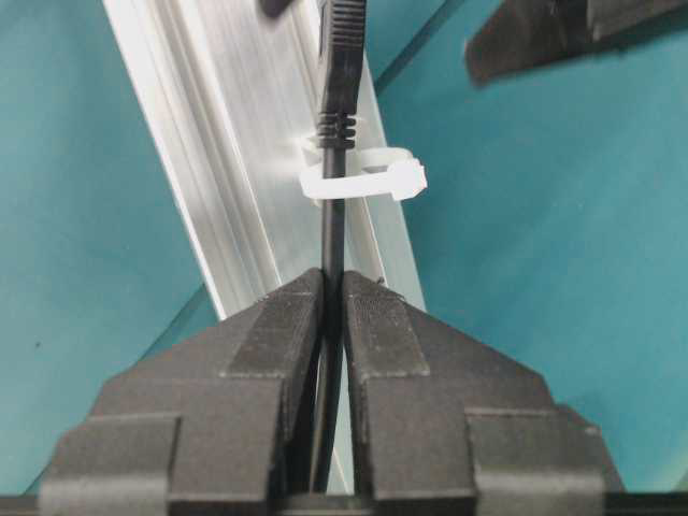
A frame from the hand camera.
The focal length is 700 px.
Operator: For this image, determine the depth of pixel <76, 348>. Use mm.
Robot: 214
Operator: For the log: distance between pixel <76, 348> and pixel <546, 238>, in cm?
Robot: 16.7
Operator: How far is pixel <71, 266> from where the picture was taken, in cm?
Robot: 20.7
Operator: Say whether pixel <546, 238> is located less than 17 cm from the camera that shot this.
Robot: Nope.
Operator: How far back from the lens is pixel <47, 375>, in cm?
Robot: 21.4
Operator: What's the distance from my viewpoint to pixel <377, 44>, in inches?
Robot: 8.5
